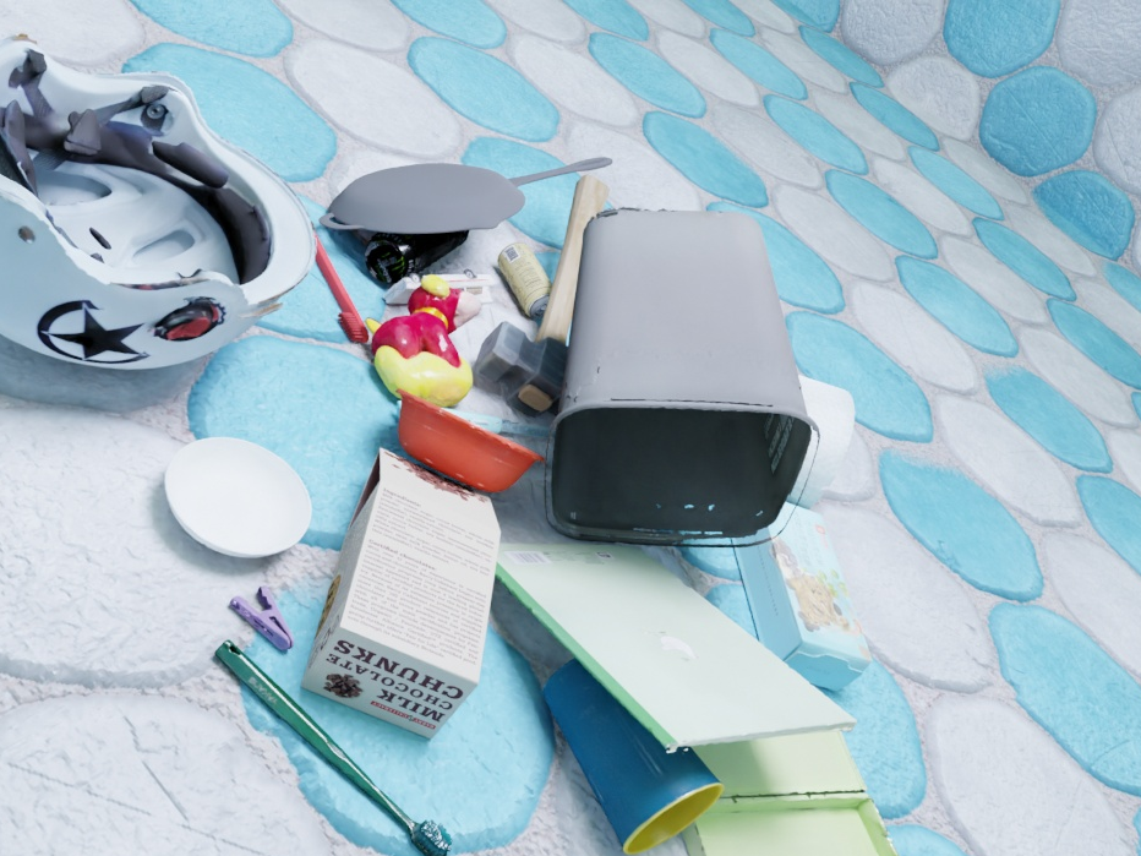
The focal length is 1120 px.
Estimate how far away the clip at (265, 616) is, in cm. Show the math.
Edge pixels: (233, 597), (292, 647)
Actual span ~ 5.0 cm
Apparent span = sqrt((292 - 233)**2 + (647 - 597)**2) = 77 px
Depth = focal length * actual span / apparent span = 1120 * 5.0 / 77 = 72.7 cm
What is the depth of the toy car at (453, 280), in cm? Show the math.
Edge pixels: (386, 290), (490, 285)
Actual span ~ 10.0 cm
Apparent span = sqrt((490 - 386)**2 + (290 - 285)**2) = 104 px
Depth = focal length * actual span / apparent span = 1120 * 10.0 / 104 = 107.7 cm
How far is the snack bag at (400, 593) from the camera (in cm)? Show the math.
Edge pixels: (451, 481), (380, 719)
Actual span ~ 17.4 cm
Apparent span = sqrt((451 - 380)**2 + (719 - 481)**2) = 248 px
Depth = focal length * actual span / apparent span = 1120 * 17.4 / 248 = 78.6 cm
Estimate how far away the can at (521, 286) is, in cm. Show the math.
Edge pixels: (504, 247), (542, 316)
Actual span ~ 8.1 cm
Apparent span = sqrt((542 - 504)**2 + (316 - 247)**2) = 79 px
Depth = focal length * actual span / apparent span = 1120 * 8.1 / 79 = 114.8 cm
